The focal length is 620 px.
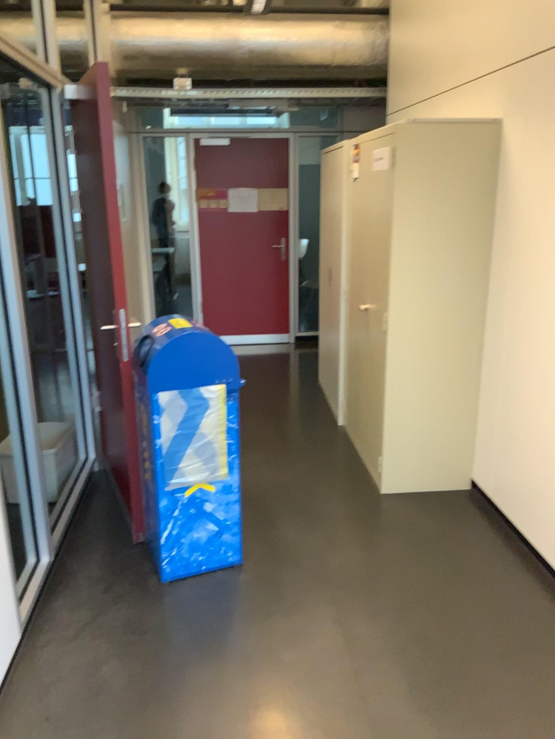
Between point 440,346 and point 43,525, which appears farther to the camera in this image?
point 440,346

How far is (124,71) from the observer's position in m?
4.80

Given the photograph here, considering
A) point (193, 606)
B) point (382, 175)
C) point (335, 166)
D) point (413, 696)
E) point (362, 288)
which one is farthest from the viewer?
point (335, 166)

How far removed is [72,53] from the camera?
4.17 metres

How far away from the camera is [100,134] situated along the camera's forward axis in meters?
2.53

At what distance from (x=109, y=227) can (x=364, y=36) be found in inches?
125

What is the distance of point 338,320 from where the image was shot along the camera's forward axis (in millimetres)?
4238

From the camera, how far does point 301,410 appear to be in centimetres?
468

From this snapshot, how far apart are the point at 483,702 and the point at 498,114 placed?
247cm

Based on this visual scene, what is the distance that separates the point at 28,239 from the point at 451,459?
8.48 feet

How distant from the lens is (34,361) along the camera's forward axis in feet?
11.0

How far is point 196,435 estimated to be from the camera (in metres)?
2.53

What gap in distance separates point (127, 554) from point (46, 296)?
1.46 meters

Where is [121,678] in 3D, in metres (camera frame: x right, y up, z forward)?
(-0.53, -1.06, 2.12)

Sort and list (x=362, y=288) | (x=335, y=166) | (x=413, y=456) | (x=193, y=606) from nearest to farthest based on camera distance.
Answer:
(x=193, y=606) → (x=413, y=456) → (x=362, y=288) → (x=335, y=166)

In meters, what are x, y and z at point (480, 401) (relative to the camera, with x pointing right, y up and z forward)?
(1.05, -0.17, 3.21)

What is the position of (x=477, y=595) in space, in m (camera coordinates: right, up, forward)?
(0.82, -0.92, 2.54)

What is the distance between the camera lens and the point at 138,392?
264 cm

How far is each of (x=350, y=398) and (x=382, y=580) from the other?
4.69 ft

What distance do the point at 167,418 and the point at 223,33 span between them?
3345 mm

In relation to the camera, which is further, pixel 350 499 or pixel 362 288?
pixel 362 288

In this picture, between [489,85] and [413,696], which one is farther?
[489,85]

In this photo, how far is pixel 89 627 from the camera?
2.36 m
